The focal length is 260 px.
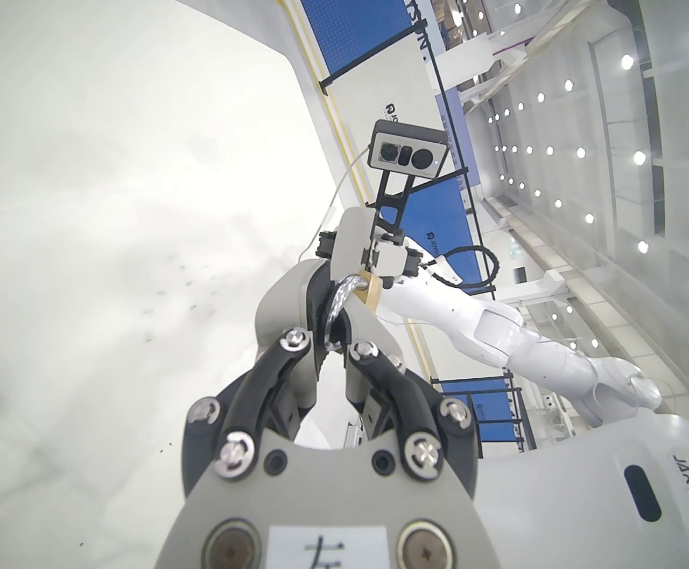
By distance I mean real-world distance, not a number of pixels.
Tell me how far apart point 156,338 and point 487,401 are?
4428mm

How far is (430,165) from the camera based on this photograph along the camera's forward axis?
0.225 meters

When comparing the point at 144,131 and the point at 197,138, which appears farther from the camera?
the point at 197,138

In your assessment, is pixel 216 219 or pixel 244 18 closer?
pixel 216 219

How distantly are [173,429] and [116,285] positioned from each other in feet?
0.444

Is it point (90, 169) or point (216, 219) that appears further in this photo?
point (216, 219)

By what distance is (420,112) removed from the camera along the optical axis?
2553mm

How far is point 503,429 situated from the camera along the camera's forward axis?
3369 mm

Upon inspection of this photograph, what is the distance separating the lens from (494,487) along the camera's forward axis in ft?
1.237

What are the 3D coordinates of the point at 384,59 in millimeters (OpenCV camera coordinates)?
(486, -2221, 2439)

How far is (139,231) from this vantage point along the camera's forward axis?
0.744 ft

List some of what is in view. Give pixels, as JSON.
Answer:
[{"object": "brass padlock", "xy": [373, 291]}]

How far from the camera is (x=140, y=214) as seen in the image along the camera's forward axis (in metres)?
0.230

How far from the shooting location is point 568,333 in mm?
5924

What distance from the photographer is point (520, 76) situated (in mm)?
5784

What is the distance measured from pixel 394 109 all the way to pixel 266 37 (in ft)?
4.511

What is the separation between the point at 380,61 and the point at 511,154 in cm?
596.5

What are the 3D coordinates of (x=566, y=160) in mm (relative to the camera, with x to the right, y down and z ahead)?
(5013, -2678, 5241)
